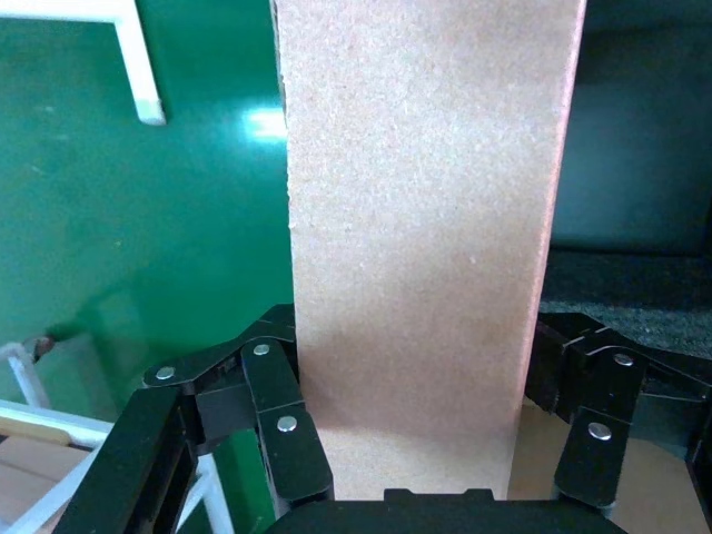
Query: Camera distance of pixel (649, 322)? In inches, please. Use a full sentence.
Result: The range from the camera to pixel (649, 322) is 12.7 in.
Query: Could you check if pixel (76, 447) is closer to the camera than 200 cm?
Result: yes
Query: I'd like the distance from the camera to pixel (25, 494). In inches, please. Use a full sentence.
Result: Pixel (25, 494) is at a depth of 44.6 in.
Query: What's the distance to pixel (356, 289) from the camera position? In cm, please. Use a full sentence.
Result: Relative to the camera, pixel (356, 289) sits at a depth of 11.7 cm.
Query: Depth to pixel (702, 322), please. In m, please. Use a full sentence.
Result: Pixel (702, 322) has a depth from the camera of 0.313 m.
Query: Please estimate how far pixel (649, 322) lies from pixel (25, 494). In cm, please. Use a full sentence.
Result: The distance of pixel (649, 322) from pixel (25, 494) is about 135.3 cm.
